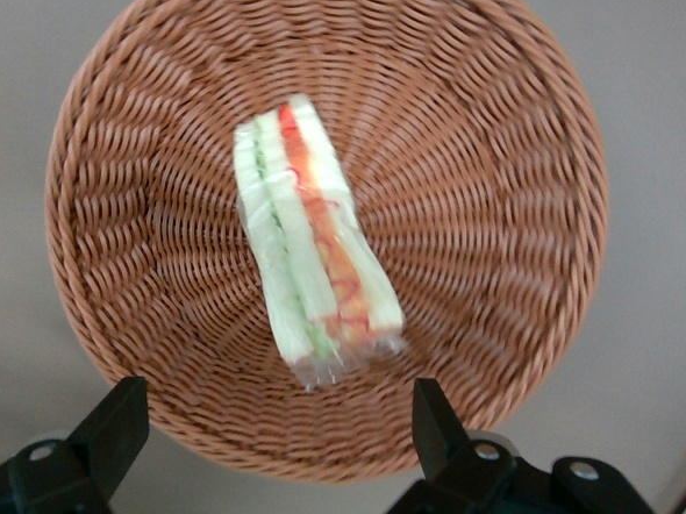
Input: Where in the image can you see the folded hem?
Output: I can't answer that: there isn't a folded hem in the photo.
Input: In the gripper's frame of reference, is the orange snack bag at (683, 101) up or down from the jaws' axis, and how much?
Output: I don't see an orange snack bag.
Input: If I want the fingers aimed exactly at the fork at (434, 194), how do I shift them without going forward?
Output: I can't tell, because I don't see any fork.
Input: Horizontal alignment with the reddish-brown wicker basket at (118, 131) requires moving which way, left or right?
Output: Left
